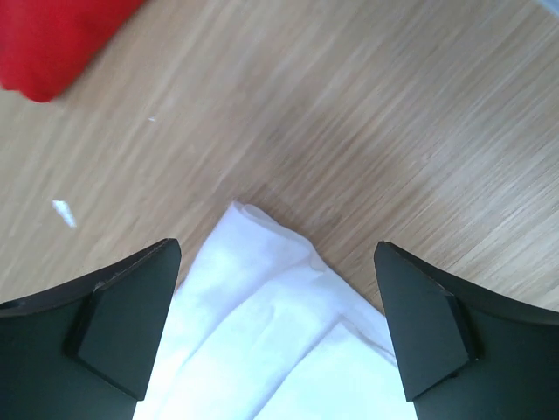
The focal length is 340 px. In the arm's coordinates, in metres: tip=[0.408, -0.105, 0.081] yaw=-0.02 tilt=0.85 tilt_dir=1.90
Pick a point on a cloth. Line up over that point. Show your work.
Cloth: pixel (271, 337)
Where the gripper would land: (314, 231)
Gap right in the picture ≈ -0.030 m
Gap up in the picture ≈ -0.073 m
Picture right, in the arm's axes = (cos(yaw), sin(yaw)) = (cos(-0.02), sin(-0.02)) = (1.000, -0.020)
Picture up, in the arm's axes = (-sin(yaw), cos(yaw)) = (0.020, 1.000)
Move = gap right * picture right + gap up * picture up = -0.030 * (1.000, -0.020) + (-0.073) * (0.020, 1.000) = (-0.031, -0.072) m
Target = tip + move = (0.408, -0.105) + (-0.031, -0.072) = (0.377, -0.177) m
Length of the move = sqrt((-0.031)^2 + (-0.072)^2) = 0.078 m
Lined up before moving (within 0.02 m)? 0.078 >= 0.02, so no
